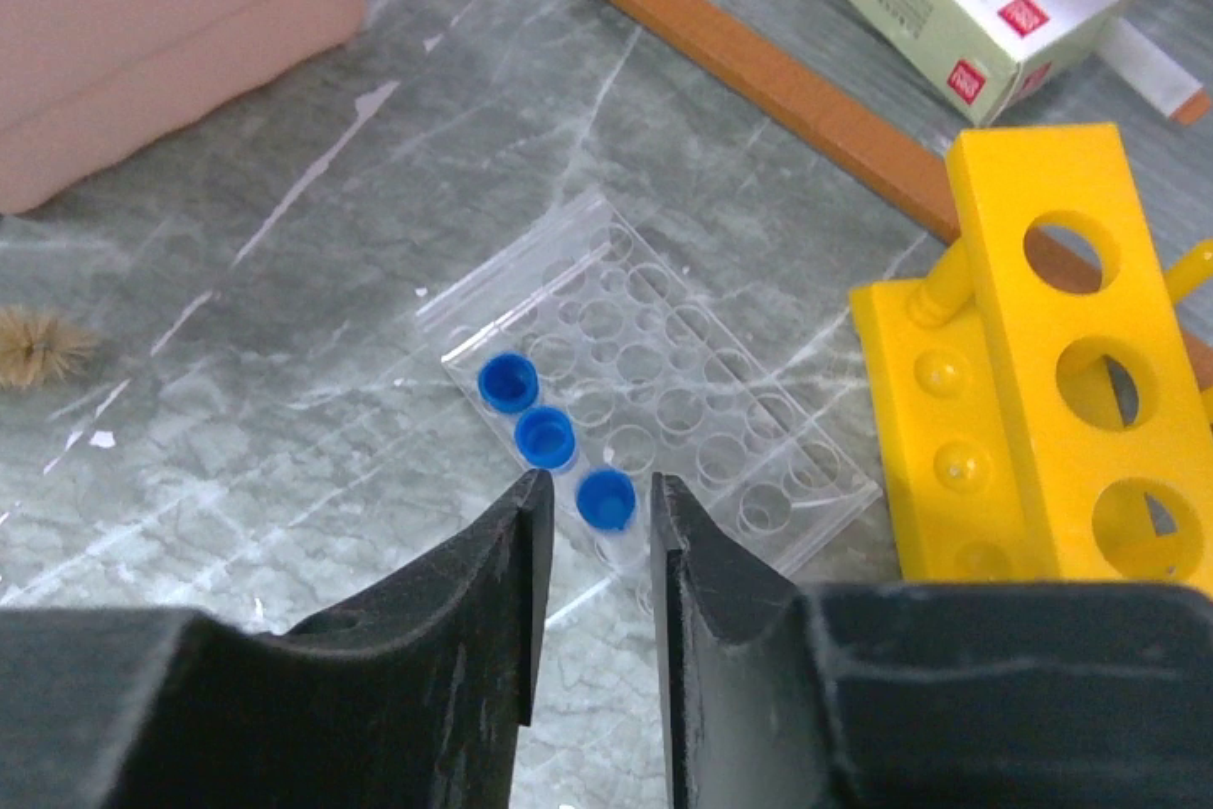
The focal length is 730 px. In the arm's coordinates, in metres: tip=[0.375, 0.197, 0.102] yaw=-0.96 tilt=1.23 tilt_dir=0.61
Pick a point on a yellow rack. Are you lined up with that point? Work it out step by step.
Yellow rack: pixel (1067, 337)
Going straight down, the gripper lands at: (601, 492)
Error right in the image ≈ 0.102 m
Error up in the image ≈ 0.035 m
Image right, in the arm's axes = (cos(yaw), sin(yaw)) = (cos(-0.96), sin(-0.96)) = (0.574, -0.819)
Image up, in the arm's axes = (-sin(yaw), cos(yaw)) = (0.819, 0.574)
Move = error right · image right + error up · image up = 0.102 · (0.574, -0.819) + 0.035 · (0.819, 0.574) = (0.087, -0.063) m
New position = tip + move = (0.375, 0.197) + (0.087, -0.063) = (0.462, 0.134) m
Distance to move = √(0.087² + (-0.063)²) = 0.107 m
Lined up (within 0.02 m)? 0.107 ≥ 0.02, so no
